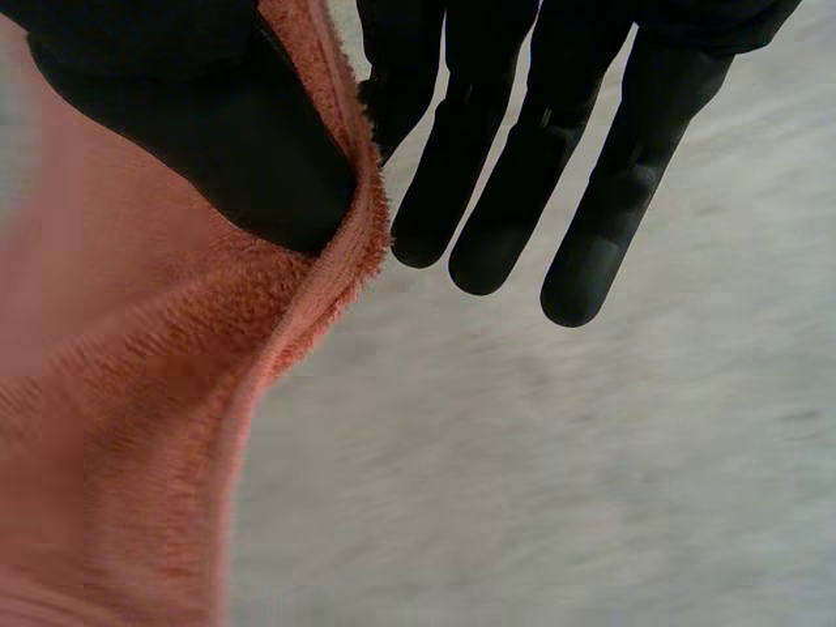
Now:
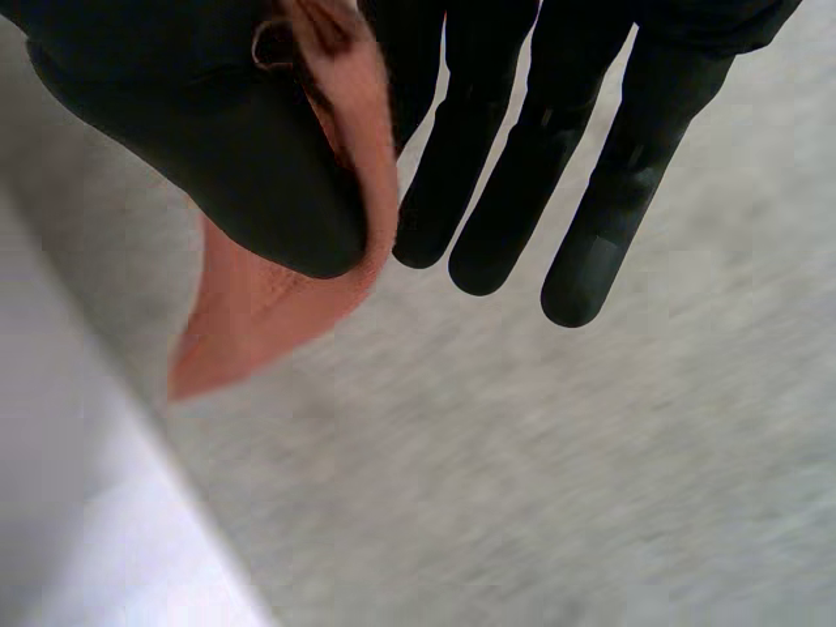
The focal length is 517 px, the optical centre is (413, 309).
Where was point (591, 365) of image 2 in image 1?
[486, 602]
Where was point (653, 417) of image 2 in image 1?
out of view
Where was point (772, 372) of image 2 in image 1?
out of view
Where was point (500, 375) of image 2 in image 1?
[399, 598]
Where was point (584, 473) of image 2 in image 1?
out of view
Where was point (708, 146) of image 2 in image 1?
[617, 413]
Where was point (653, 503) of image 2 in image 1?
out of view
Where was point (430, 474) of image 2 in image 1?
out of view
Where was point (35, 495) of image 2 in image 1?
out of view
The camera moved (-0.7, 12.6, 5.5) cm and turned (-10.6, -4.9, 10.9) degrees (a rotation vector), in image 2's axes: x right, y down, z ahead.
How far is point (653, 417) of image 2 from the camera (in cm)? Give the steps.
Match in image 1: out of view, so can't triangulate
Depth ≈ 51.7 cm
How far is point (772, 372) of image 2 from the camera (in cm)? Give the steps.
Match in image 1: out of view, so can't triangulate
Depth ≈ 51.2 cm
